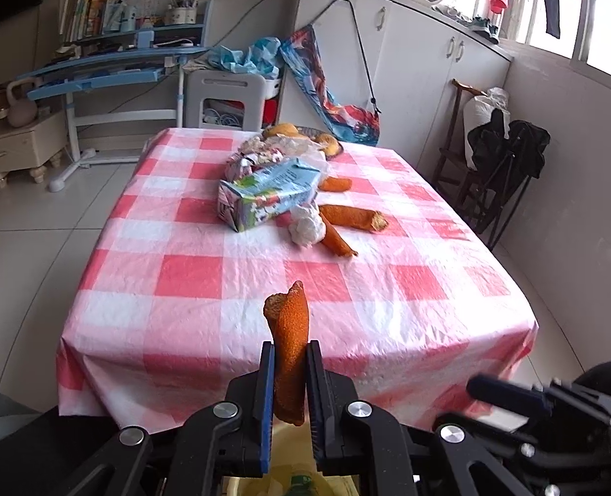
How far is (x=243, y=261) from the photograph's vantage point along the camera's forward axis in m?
0.277

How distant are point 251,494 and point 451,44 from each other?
181.9 cm

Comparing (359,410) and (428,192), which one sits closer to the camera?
(359,410)

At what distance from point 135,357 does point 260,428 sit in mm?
154

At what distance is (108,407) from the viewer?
0.194 meters

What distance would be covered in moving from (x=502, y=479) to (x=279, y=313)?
0.101 metres

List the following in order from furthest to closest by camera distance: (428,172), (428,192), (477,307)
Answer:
(428,172), (428,192), (477,307)

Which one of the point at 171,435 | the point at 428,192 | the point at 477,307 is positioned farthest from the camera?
the point at 428,192

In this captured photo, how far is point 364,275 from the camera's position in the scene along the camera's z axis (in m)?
0.295

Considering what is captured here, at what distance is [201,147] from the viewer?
0.476 meters

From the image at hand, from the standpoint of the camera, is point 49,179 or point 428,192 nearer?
point 428,192

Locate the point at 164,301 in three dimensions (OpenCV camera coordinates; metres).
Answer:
(-0.110, 0.041, 0.218)

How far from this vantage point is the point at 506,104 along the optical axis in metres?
1.213

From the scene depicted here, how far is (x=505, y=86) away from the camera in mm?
1250

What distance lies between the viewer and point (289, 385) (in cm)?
10.8

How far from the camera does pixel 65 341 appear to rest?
0.545ft

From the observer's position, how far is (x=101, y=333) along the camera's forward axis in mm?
178

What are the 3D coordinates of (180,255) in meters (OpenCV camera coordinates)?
(-0.114, 0.006, 0.264)

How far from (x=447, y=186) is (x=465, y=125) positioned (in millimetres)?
369

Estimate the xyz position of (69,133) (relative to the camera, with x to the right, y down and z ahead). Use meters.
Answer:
(-1.140, -0.600, 1.092)

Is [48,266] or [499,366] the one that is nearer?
[499,366]

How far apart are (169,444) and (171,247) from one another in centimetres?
23.3

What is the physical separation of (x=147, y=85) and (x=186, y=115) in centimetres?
33.4
